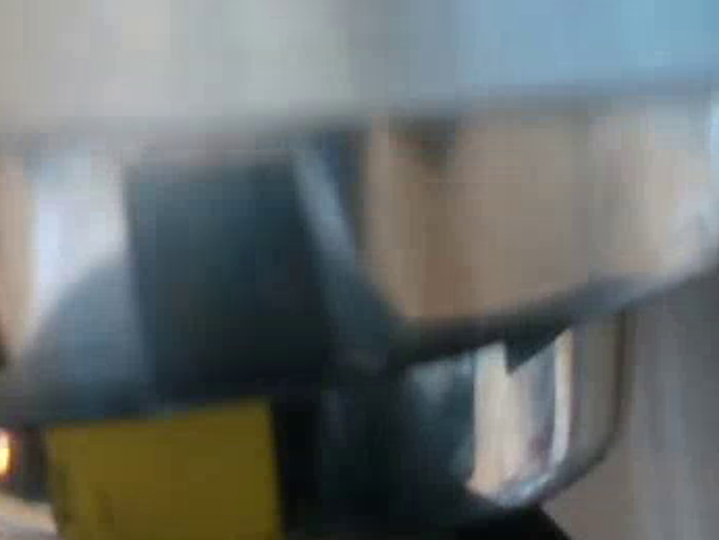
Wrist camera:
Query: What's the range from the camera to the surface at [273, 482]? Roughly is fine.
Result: 85 mm
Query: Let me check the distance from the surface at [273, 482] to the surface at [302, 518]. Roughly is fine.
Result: 3 mm
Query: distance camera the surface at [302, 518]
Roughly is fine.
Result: 86 mm
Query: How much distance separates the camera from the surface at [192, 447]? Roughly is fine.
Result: 85 mm
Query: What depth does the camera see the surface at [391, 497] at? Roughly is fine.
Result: 88 mm
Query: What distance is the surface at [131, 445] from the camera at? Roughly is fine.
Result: 86 mm
